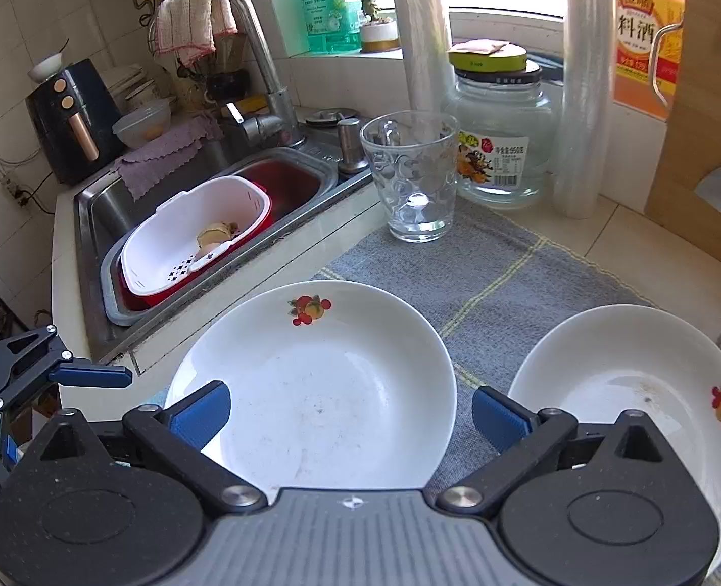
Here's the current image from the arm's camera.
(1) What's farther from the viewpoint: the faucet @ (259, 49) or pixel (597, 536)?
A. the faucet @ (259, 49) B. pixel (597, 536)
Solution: A
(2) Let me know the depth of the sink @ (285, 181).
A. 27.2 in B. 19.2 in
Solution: B
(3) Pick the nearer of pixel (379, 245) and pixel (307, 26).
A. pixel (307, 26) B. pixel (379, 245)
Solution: B
